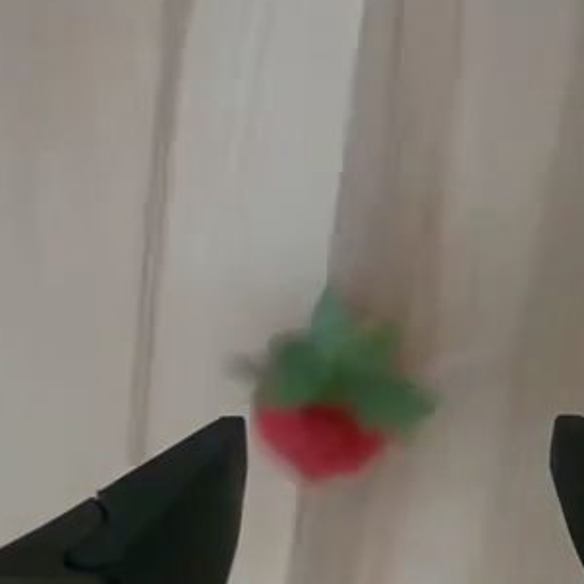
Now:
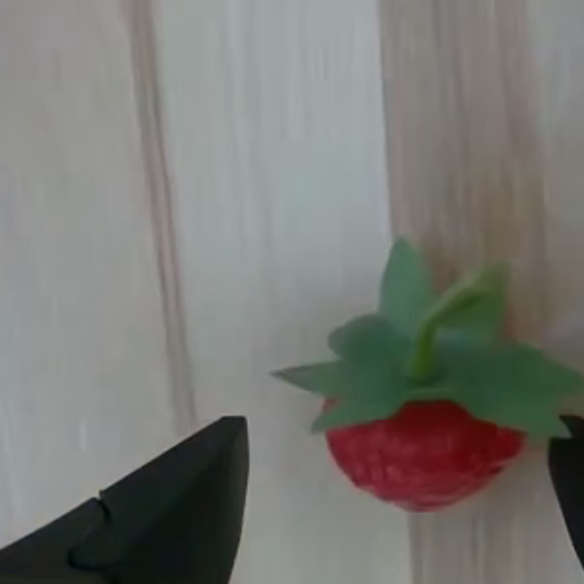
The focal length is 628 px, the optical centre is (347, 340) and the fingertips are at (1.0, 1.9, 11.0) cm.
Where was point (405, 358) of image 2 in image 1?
[320, 370]
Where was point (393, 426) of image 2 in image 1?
[304, 416]
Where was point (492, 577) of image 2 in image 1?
[354, 538]
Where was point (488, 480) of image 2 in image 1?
[362, 465]
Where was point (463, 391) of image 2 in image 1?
[356, 400]
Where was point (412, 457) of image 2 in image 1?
[313, 441]
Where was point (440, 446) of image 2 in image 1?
[334, 436]
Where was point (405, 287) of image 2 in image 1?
[328, 322]
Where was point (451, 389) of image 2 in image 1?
[348, 397]
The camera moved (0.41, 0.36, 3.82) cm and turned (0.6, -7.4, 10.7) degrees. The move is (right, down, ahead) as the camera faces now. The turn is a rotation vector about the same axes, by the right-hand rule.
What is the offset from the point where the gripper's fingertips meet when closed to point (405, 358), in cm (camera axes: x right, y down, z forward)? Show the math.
Same point in image 1: (320, 370)
Lens distortion: small, but the parallax is too slight for a reliable depth
Estimated depth ≈ 10.7 cm
Right of the camera = (x - centre x) × depth / focal length = (405 - 347) × 10.7 / 628 = 1.0 cm
Down from the camera = (y - centre y) × depth / focal length = (358 - 340) × 10.7 / 628 = 0.3 cm
Offset = (right, down, depth) - fingertips = (1.0, 0.3, 10.7) - (1.0, 1.9, 11.0) = (0.0, -1.6, -0.3) cm
Between the fingers? maybe
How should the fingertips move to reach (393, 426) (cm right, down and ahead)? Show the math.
Same point in image 1: (304, 416)
Lens distortion: small
Corrected for the turn = (304, 416) rotated by (-0.6, 7.4, -10.7) degrees = (400, 422)
Parallax in x = 400 - 393 = 7 px, too small to triangulate
Estimated depth ≈ 10.3 cm
Right of the camera = (x - centre x) × depth / focal length = (393 - 347) × 10.3 / 628 = 0.8 cm
Down from the camera = (y - centre y) × depth / focal length = (426 - 340) × 10.3 / 628 = 1.4 cm
Offset = (right, down, depth) - fingertips = (0.8, 1.4, 10.3) - (1.0, 1.9, 11.0) = (-0.2, -0.5, -0.7) cm
Between the fingers? yes
